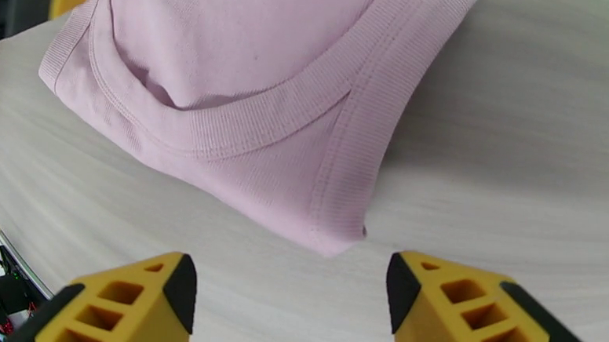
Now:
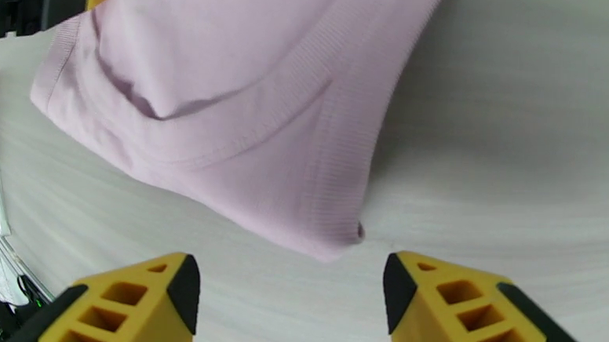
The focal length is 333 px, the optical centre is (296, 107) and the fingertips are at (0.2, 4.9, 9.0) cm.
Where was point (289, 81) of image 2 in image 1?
[311, 88]
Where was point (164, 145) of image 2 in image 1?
[180, 134]
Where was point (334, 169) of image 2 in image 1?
[345, 172]
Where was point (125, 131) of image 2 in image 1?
[138, 116]
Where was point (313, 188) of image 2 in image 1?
[324, 188]
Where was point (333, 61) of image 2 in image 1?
[353, 75]
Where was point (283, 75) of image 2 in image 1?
[305, 82]
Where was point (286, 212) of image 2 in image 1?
[296, 207]
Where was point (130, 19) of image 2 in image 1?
[153, 7]
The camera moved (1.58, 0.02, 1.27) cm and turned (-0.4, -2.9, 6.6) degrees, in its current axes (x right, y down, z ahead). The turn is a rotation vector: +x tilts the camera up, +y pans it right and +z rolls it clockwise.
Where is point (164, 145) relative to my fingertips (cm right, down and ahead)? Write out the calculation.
In image 1: (180, 134)
Lens distortion: small
With the camera's turn undone = (180, 134) rotated by (0.4, 2.9, -6.6) degrees = (202, 143)
Parallax in x = 202 - 164 = 38 px
Pixels from centre = 202 - 296 = -94 px
Depth = (focal length · move right - pixels from centre · move ahead) / parallax = (333 · 1.58 - (-94) · 1.27) / 38 = (526.14 - (-119.38)) / 38 = 645.52 / 38 = 17.0 cm
Right of the camera ≈ -7.2 cm
Down from the camera ≈ 2.1 cm
From the fingertips = (right, down, depth) - fingertips = (-7.2, 2.1, 17.0) - (0.2, 4.9, 9.0) = (-7.4, -2.8, 8.0) cm
Would the fingertips close on that exact spot? no
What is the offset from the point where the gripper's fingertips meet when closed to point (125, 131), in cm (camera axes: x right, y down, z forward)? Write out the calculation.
In image 1: (138, 116)
Lens distortion: too large to triangulate
Depth by eye ≈ 19.6 cm
Right of the camera ≈ -11.2 cm
Down from the camera ≈ 1.6 cm
From the fingertips = (right, down, depth) - fingertips = (-11.2, 1.6, 19.6) - (0.2, 4.9, 9.0) = (-11.4, -3.3, 10.6) cm
Would the fingertips close on that exact spot? no
